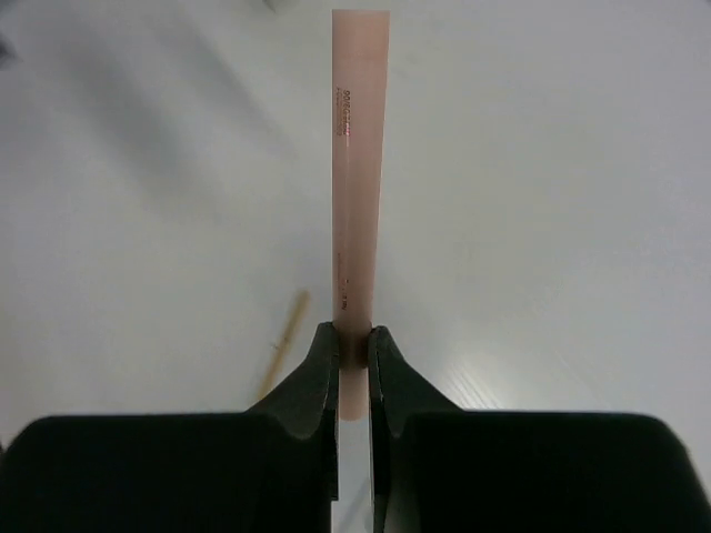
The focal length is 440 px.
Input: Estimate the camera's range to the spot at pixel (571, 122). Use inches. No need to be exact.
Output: 14 in.
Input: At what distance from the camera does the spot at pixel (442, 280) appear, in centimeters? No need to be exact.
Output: Depth: 34 cm.
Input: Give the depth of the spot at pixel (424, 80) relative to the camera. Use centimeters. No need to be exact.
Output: Its depth is about 38 cm.
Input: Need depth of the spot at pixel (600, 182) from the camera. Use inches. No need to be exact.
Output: Approximately 13 in.
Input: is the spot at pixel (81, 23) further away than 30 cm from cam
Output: yes
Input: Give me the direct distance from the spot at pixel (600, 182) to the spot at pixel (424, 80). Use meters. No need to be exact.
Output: Looks like 0.17 m.
